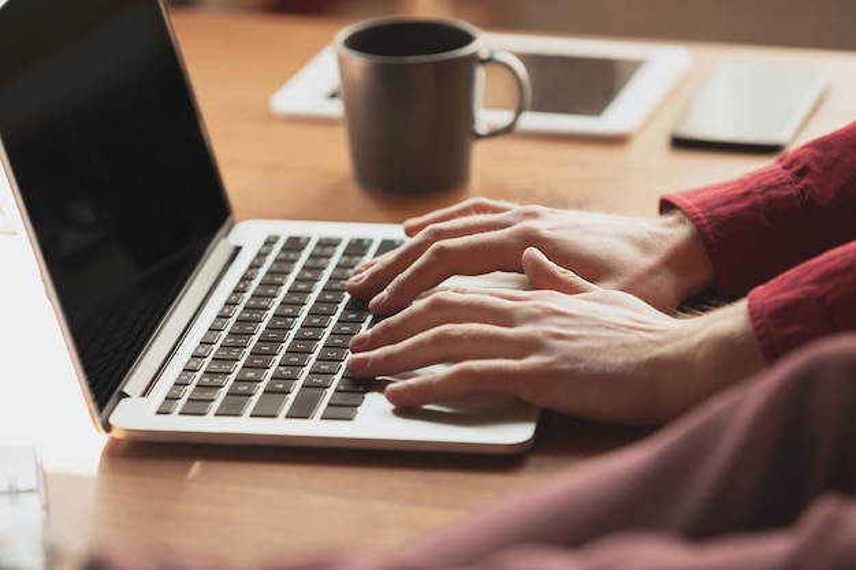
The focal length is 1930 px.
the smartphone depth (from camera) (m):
1.2
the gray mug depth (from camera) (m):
1.1
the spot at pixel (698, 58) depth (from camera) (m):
1.4
